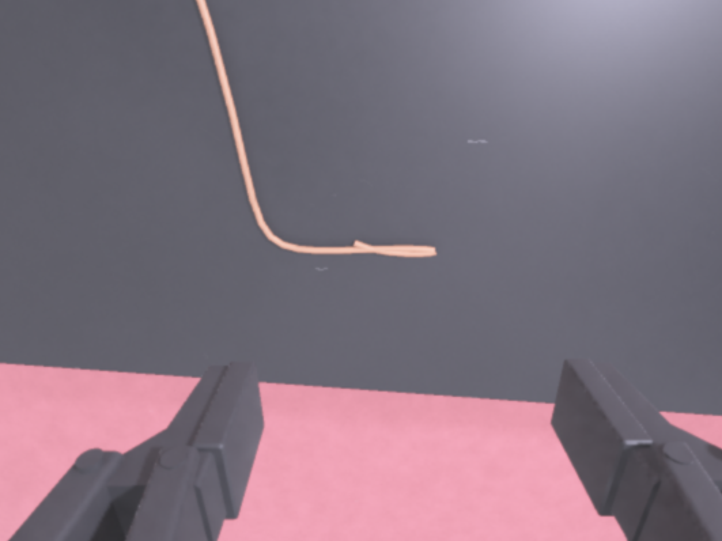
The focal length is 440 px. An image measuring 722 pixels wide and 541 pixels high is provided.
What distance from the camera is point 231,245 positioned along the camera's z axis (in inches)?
15.14

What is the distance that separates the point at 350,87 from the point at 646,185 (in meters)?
0.250

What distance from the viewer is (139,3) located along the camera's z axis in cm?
31.6

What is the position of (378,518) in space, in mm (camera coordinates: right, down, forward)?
(58, 795, 1379)

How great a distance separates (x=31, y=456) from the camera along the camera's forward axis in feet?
4.324

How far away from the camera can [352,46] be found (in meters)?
0.322

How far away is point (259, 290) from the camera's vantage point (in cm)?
40.1

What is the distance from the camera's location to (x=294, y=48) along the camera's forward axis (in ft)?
1.062

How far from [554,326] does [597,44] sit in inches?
9.20

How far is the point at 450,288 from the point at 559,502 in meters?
1.285

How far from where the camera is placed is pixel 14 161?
1.190 ft

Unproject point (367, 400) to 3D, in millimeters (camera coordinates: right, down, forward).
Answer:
(20, 359, 1198)

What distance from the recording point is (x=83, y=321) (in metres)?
0.420

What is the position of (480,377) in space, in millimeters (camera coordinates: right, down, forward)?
(119, 106, 430)

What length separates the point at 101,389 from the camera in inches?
47.72

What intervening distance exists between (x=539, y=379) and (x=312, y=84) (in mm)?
341

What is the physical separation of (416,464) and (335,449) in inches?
9.74
